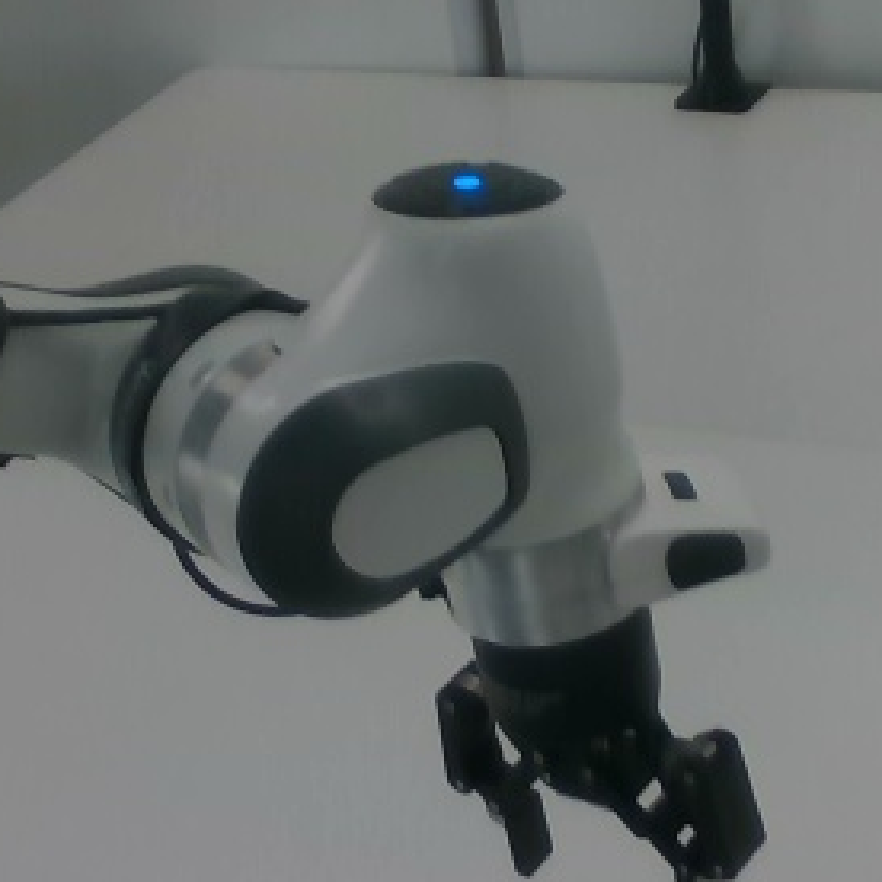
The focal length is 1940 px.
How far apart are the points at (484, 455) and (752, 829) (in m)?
0.231
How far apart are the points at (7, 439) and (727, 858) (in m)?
0.332
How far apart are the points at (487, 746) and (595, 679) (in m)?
0.133
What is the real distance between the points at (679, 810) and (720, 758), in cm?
4.3
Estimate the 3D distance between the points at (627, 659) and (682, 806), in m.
0.083
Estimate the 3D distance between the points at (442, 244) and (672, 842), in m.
0.287
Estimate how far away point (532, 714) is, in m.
0.777
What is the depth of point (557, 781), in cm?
83.4
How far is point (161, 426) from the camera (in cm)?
68.7
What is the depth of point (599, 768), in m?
0.803
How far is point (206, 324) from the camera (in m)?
0.703
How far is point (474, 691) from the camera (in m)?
0.848
